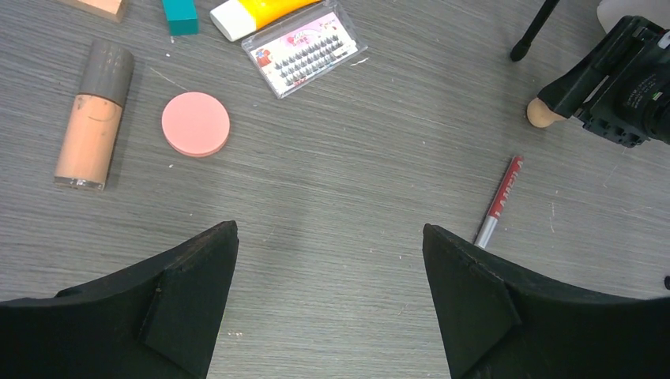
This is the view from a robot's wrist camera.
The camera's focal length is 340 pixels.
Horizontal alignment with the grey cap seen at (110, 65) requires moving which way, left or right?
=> Left
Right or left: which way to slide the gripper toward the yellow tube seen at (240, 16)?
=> Left
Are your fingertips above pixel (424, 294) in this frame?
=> Yes
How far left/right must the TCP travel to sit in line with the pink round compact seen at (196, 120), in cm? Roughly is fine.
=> 12 centimeters to the left
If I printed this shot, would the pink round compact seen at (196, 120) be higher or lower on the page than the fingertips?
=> Higher
